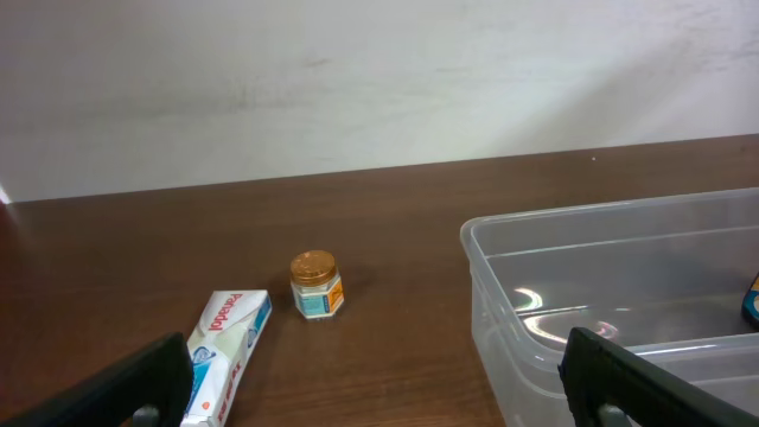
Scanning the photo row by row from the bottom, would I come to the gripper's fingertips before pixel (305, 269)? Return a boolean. True
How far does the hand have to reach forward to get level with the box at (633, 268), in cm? 18.8
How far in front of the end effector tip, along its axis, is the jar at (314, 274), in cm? 19.6
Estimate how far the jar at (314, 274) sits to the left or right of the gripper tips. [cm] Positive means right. -5.5
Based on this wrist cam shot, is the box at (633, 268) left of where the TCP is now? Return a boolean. False
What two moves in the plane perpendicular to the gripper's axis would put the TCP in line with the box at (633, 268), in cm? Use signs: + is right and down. (20.5, 10.3)
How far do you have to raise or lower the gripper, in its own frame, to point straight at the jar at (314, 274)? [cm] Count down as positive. 11.4
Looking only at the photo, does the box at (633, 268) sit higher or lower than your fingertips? Higher
